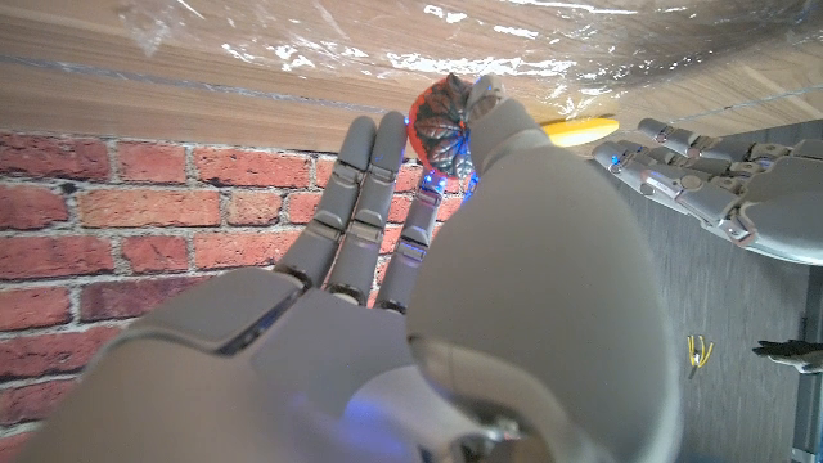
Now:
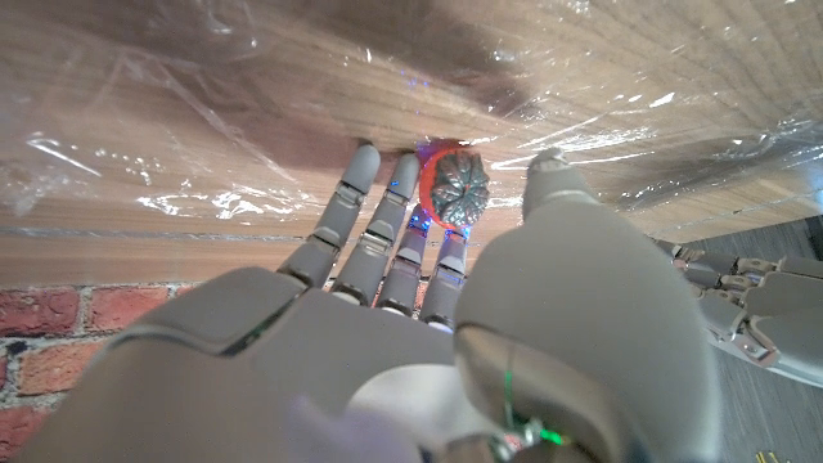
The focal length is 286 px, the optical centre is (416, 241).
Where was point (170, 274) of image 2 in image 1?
[185, 132]
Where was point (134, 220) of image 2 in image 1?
[157, 63]
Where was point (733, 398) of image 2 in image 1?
[686, 294]
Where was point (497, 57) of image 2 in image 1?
out of view
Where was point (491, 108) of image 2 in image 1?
out of view
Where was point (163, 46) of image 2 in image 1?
out of view
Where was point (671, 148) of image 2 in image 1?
[654, 22]
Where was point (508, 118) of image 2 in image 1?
out of view
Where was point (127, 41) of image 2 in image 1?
out of view
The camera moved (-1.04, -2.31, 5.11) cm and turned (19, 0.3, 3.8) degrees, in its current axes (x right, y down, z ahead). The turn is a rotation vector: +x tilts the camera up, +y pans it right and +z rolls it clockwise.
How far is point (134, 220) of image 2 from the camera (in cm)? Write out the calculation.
In image 1: (157, 63)
Lens distortion: small, but non-square pixels can throw off triangulation
Estimated depth ≈ 21.6 cm
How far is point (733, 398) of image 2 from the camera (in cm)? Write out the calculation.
In image 1: (686, 294)
Lens distortion: small, but non-square pixels can throw off triangulation
Estimated depth ≈ 130.9 cm
